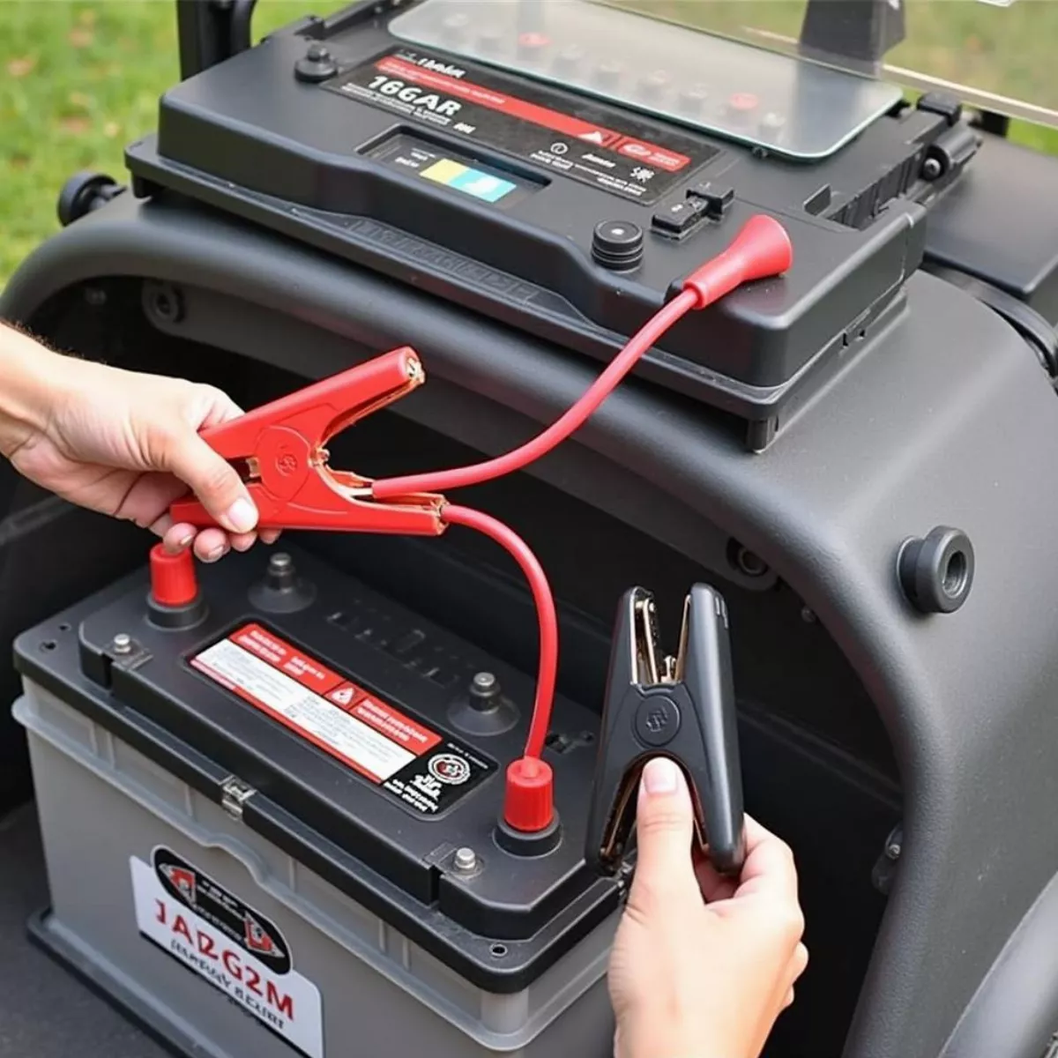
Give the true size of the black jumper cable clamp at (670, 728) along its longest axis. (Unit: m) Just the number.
0.15
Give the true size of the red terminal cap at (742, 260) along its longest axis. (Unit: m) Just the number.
0.06
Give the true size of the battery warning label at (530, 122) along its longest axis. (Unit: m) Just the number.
0.22
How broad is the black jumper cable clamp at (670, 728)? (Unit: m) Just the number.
0.07
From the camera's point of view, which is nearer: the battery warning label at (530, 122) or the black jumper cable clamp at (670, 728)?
black jumper cable clamp
